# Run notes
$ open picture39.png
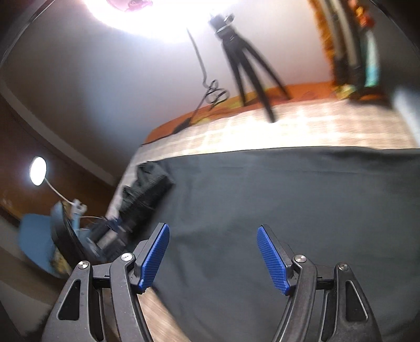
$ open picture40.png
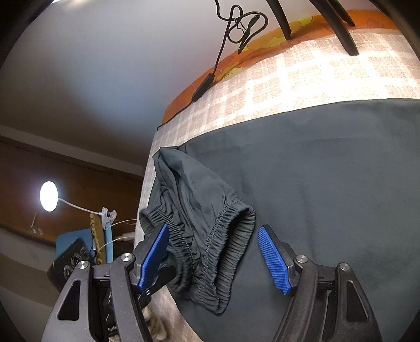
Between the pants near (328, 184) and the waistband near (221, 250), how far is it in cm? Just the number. 9.2
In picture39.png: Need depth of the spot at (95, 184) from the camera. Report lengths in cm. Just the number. 131.0
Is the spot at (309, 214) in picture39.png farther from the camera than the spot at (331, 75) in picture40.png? yep
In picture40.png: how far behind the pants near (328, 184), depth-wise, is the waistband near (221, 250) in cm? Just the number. 4.0
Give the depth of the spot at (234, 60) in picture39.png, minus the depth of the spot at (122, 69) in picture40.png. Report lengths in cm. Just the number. -5.9
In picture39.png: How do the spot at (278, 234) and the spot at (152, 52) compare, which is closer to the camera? spot at (278, 234)
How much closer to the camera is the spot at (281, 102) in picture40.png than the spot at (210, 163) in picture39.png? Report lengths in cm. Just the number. 13.8
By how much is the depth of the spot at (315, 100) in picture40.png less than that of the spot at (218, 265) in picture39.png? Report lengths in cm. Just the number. 6.4
